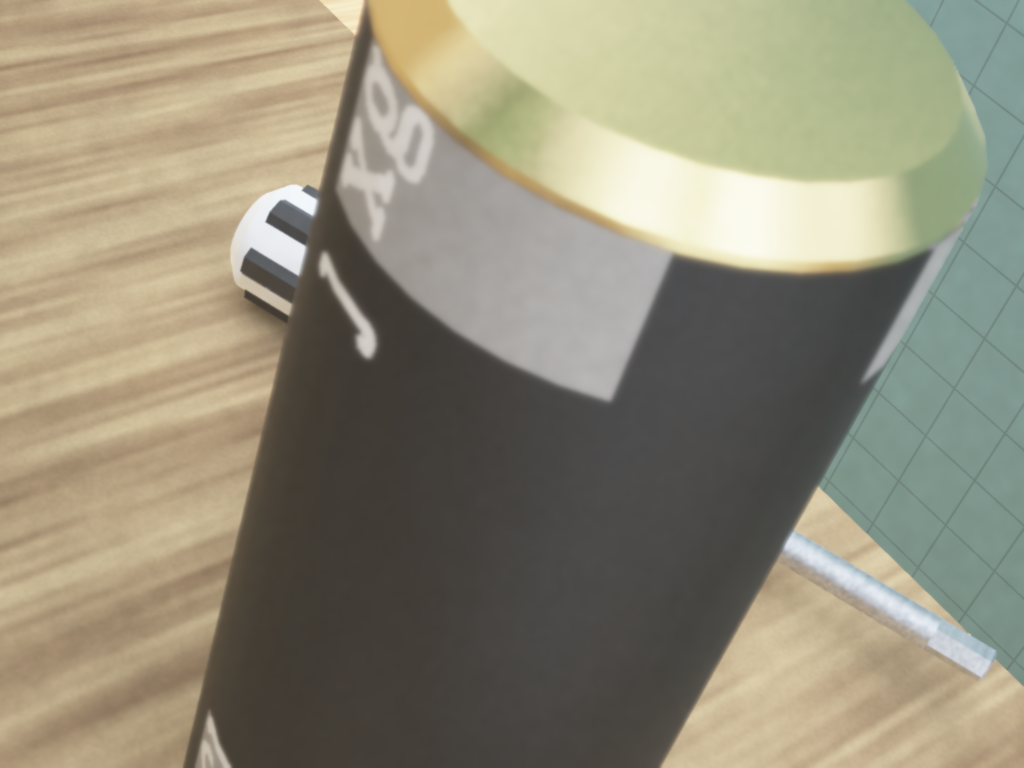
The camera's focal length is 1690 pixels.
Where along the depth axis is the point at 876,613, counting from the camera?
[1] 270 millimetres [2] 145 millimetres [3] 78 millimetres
1
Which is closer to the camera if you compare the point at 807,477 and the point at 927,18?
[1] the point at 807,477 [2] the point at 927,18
1
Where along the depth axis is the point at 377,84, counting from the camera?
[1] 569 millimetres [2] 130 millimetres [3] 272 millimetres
2
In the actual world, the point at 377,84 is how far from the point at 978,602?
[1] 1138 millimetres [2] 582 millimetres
2
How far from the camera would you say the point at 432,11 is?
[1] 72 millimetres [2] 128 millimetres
2
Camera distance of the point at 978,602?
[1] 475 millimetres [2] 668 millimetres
2
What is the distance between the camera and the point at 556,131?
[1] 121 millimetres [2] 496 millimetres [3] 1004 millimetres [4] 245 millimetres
1
